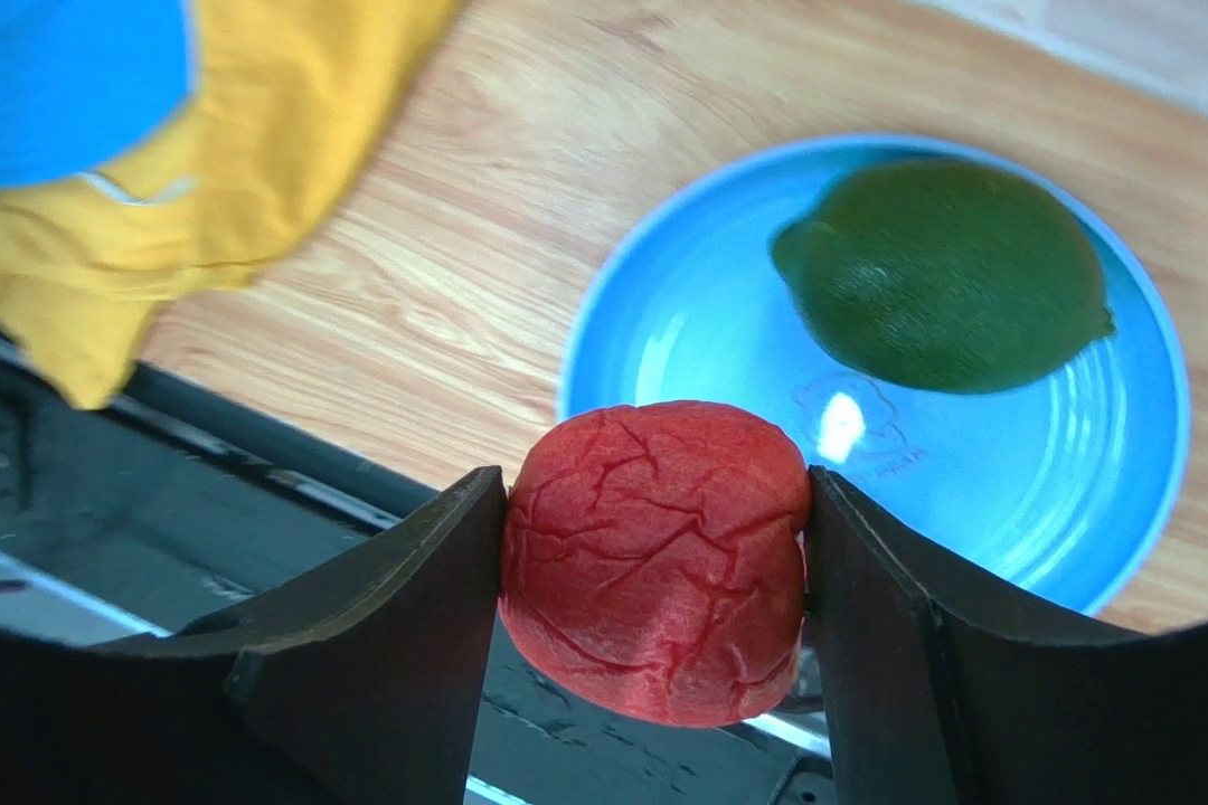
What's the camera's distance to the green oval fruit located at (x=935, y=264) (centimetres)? 17.7 cm
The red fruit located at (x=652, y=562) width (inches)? 2.2 in
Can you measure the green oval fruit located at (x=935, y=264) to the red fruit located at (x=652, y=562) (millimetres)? 108 mm
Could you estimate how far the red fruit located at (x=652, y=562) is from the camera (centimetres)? 12.3 cm
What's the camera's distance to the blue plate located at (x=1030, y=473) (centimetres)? 25.0 cm
